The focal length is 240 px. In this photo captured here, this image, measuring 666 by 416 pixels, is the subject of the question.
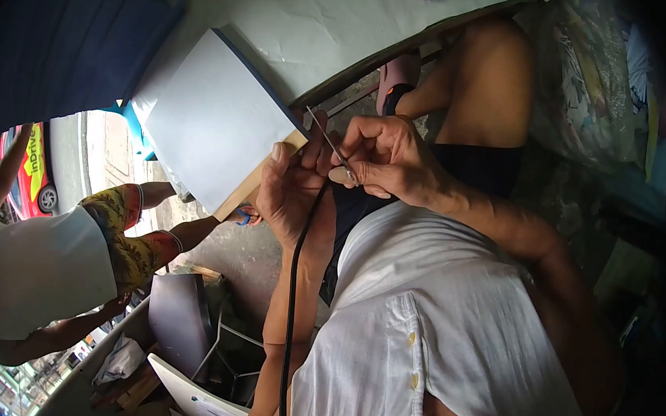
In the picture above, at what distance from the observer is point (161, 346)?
116.5 cm

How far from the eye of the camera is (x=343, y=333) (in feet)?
0.767

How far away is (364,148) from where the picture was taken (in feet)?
0.780

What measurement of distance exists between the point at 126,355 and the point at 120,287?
0.983 metres

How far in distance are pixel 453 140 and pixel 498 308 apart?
0.277 m

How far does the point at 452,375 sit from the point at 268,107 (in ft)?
0.883

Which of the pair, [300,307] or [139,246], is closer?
[300,307]

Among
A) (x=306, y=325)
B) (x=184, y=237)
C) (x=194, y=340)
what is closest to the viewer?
(x=306, y=325)

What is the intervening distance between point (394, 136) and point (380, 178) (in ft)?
0.147

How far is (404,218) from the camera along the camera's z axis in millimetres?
353

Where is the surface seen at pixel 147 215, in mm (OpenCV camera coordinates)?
(-1816, 70, 1875)

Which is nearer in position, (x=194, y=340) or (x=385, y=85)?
(x=385, y=85)

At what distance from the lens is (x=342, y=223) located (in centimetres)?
48.1

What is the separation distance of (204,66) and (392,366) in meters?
0.340

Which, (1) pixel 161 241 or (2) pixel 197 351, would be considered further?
(2) pixel 197 351

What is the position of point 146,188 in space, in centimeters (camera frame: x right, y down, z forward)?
(-77.7, -8.2, 79.2)

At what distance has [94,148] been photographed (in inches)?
69.85

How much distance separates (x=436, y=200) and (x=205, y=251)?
4.624ft

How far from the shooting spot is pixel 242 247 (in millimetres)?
1217

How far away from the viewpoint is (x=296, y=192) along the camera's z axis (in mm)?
266

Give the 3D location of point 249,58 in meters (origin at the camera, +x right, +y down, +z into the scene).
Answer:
(-0.084, -0.156, 0.206)

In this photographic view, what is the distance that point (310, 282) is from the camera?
0.961 ft

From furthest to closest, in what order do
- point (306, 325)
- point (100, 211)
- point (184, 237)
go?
1. point (184, 237)
2. point (100, 211)
3. point (306, 325)
